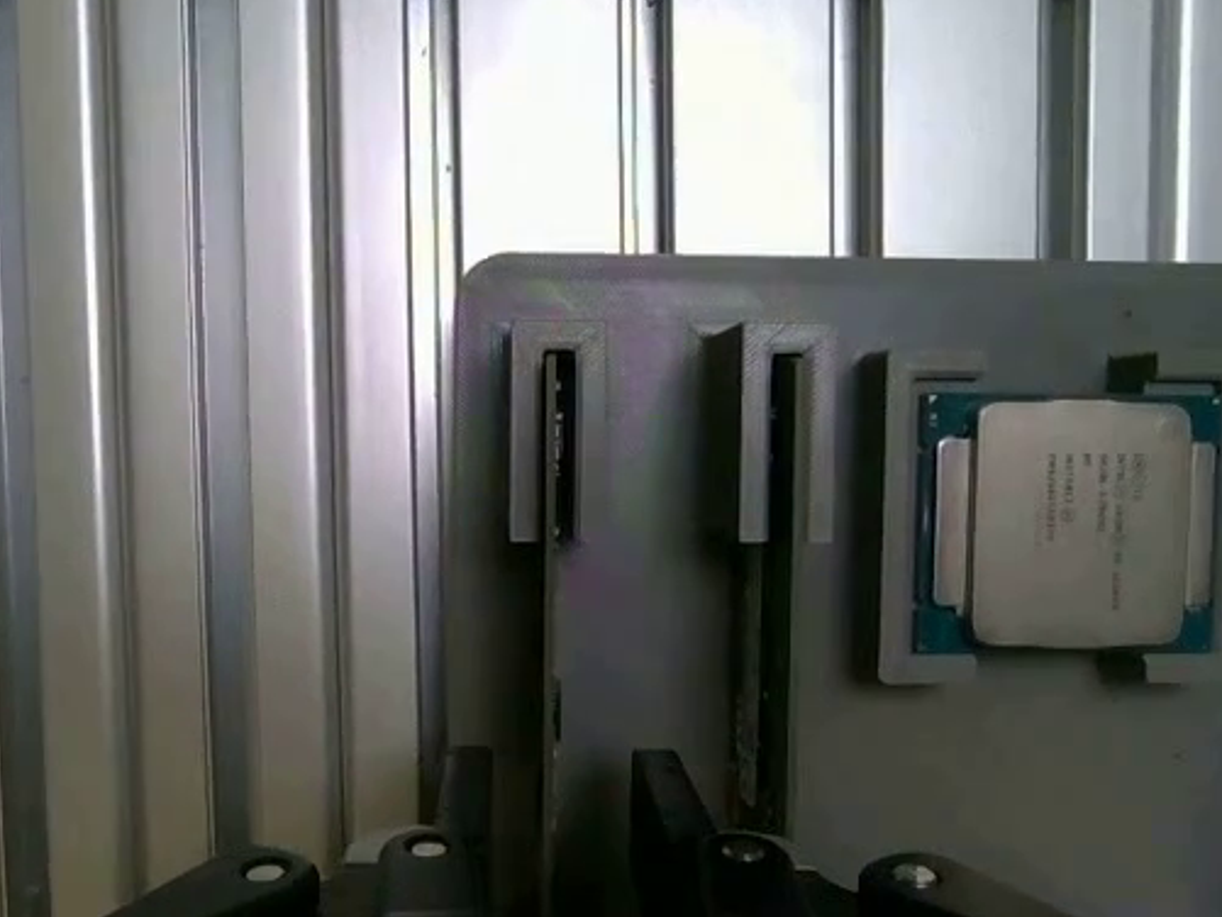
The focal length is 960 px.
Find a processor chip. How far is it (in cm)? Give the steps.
Pixel: (1081, 479)
Edges: (1075, 646), (1085, 400)
Size in the image = sqrt((1085 - 1075)^2 + (646 - 400)^2) = 246 px
Actual size ≈ 4.2 cm
Distance = focal length * actual size / size in the image = 960 * 4.2 / 246 = 16.4 cm
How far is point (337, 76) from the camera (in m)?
0.178
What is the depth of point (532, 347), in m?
0.150
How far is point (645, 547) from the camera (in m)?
0.175
